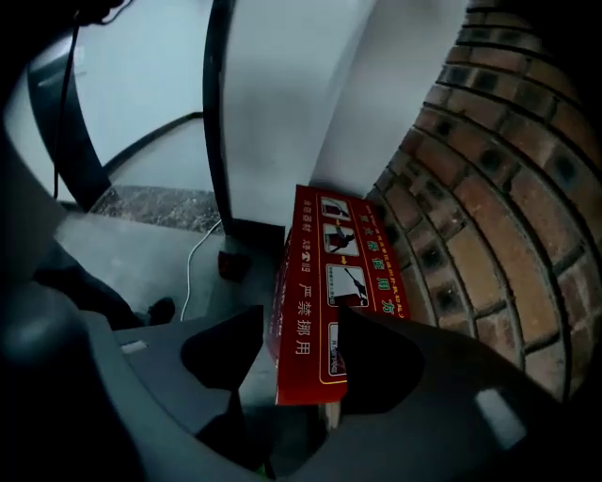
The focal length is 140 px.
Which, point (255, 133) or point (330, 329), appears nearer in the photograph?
point (330, 329)

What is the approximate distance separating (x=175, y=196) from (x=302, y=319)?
132.8 cm

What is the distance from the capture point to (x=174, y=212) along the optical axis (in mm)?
830

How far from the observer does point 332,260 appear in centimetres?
21.5

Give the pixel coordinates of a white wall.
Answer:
(282,113)

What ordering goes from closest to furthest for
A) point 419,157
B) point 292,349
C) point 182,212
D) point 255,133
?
point 292,349 < point 419,157 < point 255,133 < point 182,212

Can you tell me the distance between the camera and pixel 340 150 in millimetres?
290

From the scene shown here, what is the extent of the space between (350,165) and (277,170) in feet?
1.00

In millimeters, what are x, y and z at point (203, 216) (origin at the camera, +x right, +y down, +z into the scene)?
(-669, -146, 873)

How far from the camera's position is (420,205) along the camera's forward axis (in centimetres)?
21.8

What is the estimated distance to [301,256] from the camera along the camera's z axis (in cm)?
20.8

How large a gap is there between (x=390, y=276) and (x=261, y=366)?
65.3 centimetres

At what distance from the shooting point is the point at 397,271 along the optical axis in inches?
8.67

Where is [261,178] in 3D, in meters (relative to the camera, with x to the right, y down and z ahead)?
(-0.162, -0.247, 0.553)

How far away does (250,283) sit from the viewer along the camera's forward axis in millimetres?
720

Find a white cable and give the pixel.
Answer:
(188, 270)

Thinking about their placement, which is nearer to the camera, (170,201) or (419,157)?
(419,157)

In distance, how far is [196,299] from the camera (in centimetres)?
59.4

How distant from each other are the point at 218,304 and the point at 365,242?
719mm
